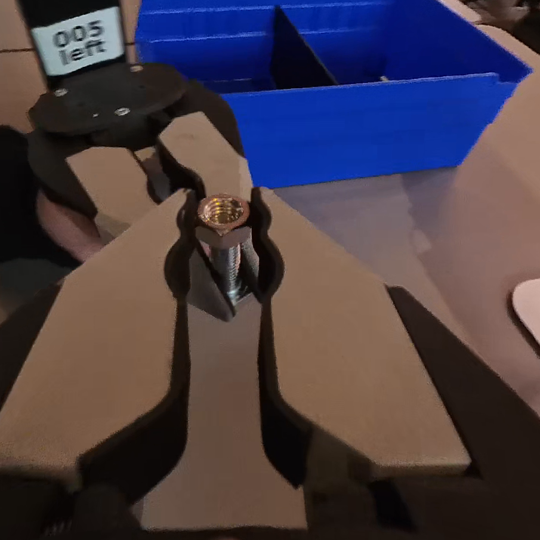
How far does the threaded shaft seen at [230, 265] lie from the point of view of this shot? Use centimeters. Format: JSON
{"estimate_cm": 15.3}
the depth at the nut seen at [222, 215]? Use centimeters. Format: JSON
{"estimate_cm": 14.3}
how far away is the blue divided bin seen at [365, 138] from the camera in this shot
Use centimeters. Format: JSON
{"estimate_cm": 39.3}
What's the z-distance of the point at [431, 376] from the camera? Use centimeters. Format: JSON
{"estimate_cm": 8.1}
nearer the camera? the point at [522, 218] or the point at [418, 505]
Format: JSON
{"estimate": "point at [418, 505]"}
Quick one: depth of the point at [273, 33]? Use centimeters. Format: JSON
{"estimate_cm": 50.2}
